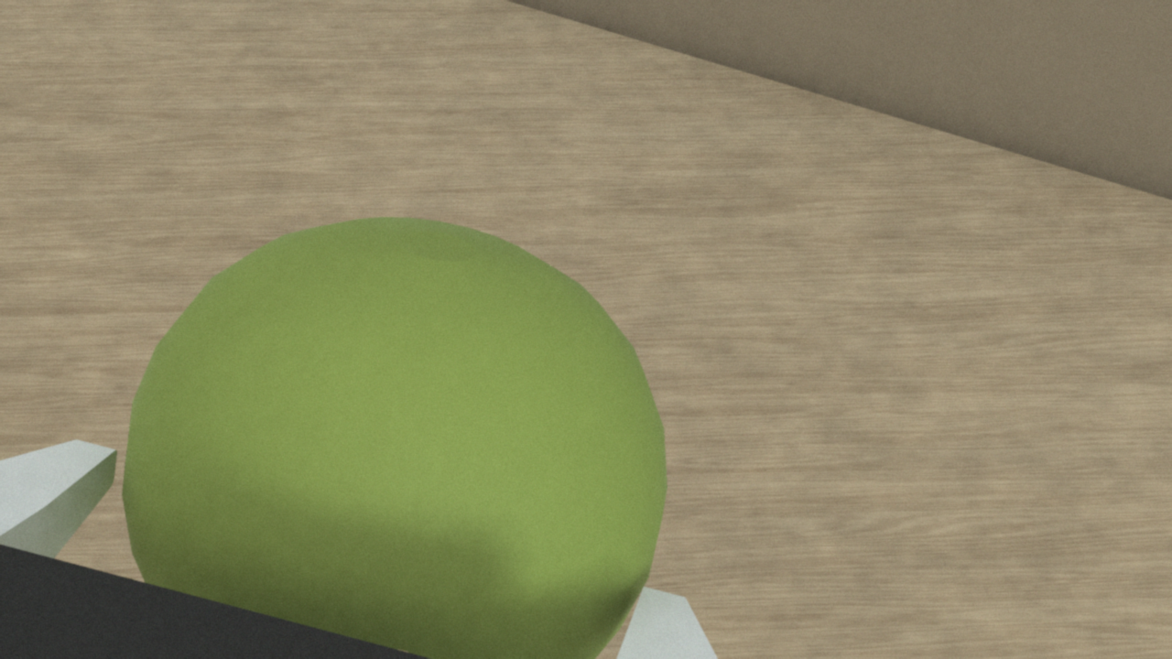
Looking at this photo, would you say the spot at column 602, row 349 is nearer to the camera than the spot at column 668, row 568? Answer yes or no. Yes.
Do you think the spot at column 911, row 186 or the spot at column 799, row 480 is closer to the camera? spot at column 799, row 480
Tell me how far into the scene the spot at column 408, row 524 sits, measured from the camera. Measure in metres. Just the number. 0.28
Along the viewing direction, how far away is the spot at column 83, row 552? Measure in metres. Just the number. 1.96
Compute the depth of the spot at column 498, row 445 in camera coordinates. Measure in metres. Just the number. 0.28
